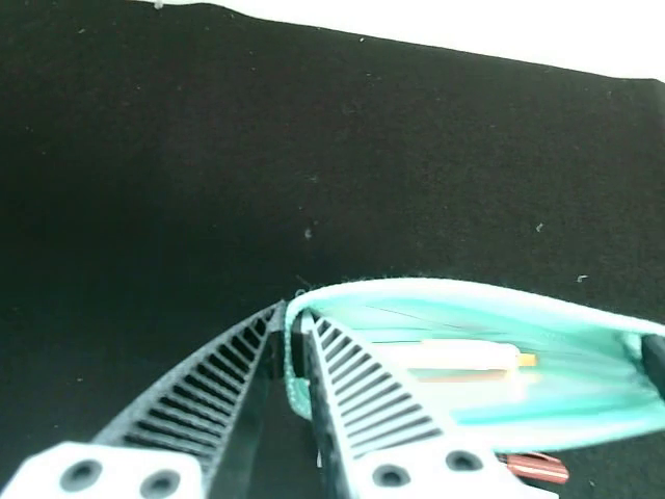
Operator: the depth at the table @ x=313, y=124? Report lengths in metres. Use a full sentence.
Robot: Looking through the camera, the table @ x=313, y=124 is about 0.296 metres away.
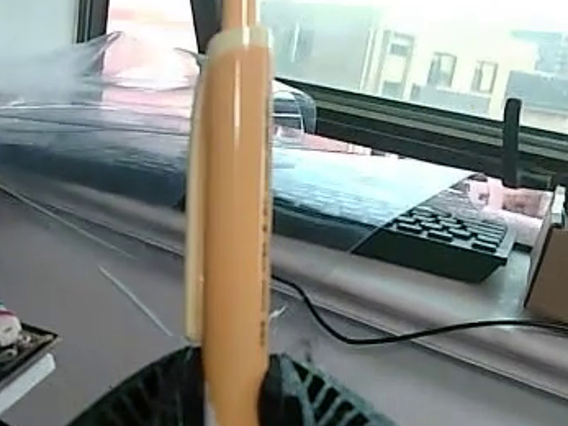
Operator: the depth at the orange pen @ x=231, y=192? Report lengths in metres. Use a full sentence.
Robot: Looking through the camera, the orange pen @ x=231, y=192 is about 0.129 metres away.
